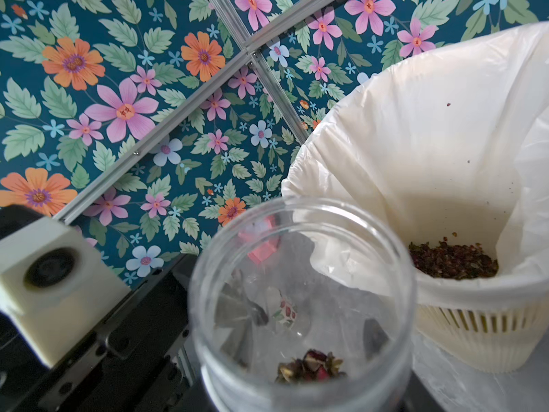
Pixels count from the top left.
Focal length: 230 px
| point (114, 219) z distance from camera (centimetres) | 65.1 |
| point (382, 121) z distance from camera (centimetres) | 30.6 |
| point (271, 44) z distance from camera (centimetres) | 64.7 |
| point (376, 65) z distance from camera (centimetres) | 48.6 |
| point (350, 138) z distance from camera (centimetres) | 29.4 |
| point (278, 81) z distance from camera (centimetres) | 75.9 |
